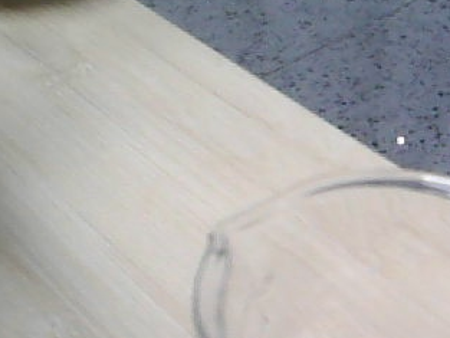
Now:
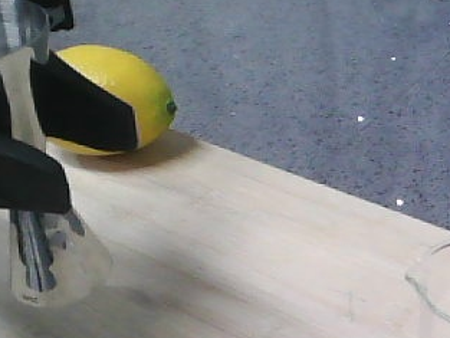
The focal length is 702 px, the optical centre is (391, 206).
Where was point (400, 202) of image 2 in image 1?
[401, 140]
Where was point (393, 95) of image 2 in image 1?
out of view
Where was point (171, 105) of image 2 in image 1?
out of view
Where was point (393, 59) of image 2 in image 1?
out of view
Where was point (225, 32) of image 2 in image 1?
out of view
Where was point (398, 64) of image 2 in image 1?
out of view
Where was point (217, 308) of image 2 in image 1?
out of view
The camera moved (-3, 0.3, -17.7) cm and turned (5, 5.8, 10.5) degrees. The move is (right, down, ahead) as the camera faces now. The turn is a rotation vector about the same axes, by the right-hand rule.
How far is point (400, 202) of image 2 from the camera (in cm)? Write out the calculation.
In image 1: (401, 140)
Lens distortion: small
Corrected for the turn = (401, 140) rotated by (-5, -5.8, -10.5) degrees = (324, 207)
Parallax in x = 324 − 400 = -76 px
Pixels from centre = 324 − 391 = -67 px
Depth = (focal length × move right − pixels from centre × move ahead) ÷ parallax = (702 × (-3) − (-67) × (-17.7)) ÷ (-76) = (-2106 − 1185.9) ÷ (-76) = -3291.9 ÷ (-76) = 43.3 cm
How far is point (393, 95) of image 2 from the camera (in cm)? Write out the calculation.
In image 1: out of view, so can't triangulate
Depth ≈ 53.5 cm
